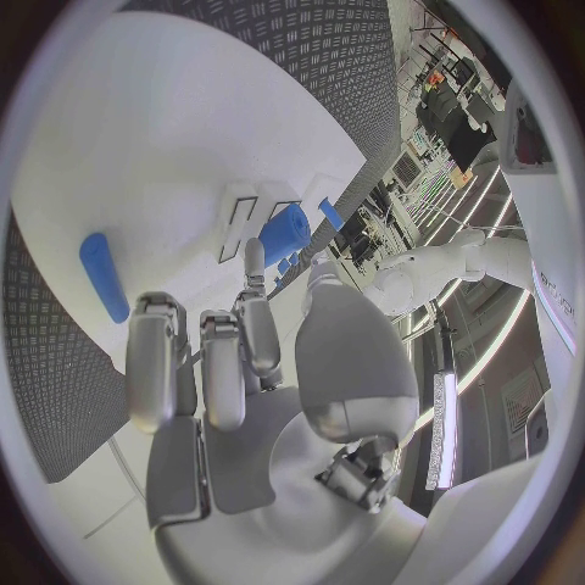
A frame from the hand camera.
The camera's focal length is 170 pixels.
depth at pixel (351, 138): 16.4 centimeters.
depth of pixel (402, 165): 170.8 centimeters.
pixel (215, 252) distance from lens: 13.4 centimeters.
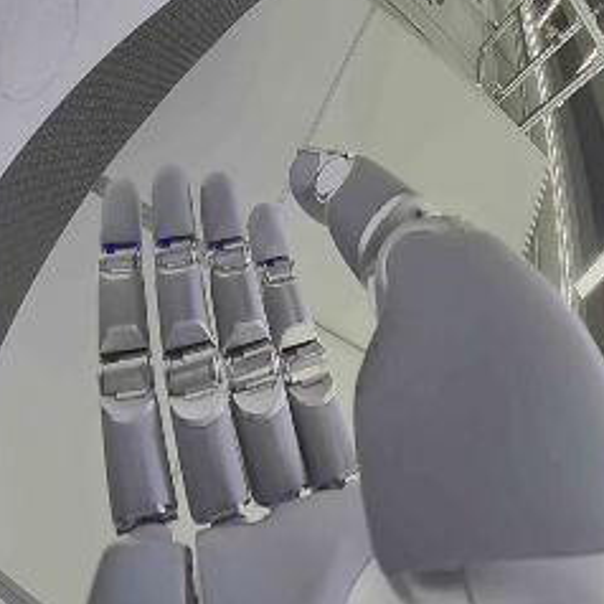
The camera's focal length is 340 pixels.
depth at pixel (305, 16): 103.6 centimeters.
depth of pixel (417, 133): 112.0 centimeters.
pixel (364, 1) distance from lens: 107.2 centimeters.
